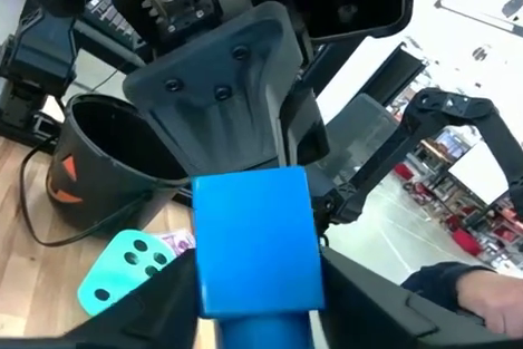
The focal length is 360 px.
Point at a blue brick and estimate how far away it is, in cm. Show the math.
Position in the image: (254, 229)
Edge pixels: (249, 172), (263, 313)
Span in the image = sqrt((263 - 249)^2 + (313 - 172)^2) = 142 px
Actual span: about 3.6 cm
Depth = focal length * actual span / span in the image = 360 * 3.6 / 142 = 9.1 cm
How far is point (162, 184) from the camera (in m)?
0.426
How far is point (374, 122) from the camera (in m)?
2.696
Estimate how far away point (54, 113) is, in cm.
59.6
